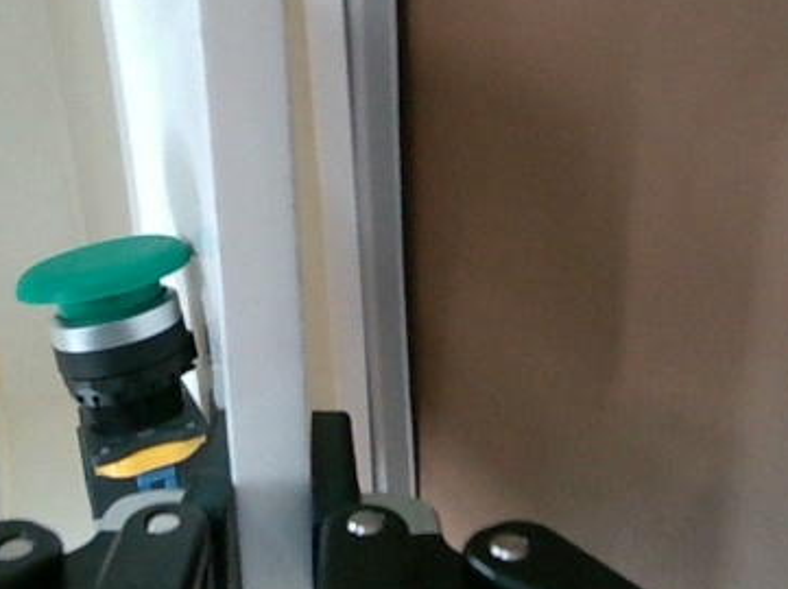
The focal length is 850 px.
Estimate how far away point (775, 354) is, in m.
0.154
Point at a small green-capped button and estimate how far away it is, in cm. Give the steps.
Position in the image: (99, 282)
Edge pixels: (20, 298), (181, 266)
Size in the image = sqrt((181 - 20)**2 + (298 - 266)**2) = 164 px
Real size ~ 3.2 cm
Distance = focal length * real size / size in the image = 850 * 3.2 / 164 = 16.6 cm
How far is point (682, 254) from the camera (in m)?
0.172
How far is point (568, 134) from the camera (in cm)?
20.0
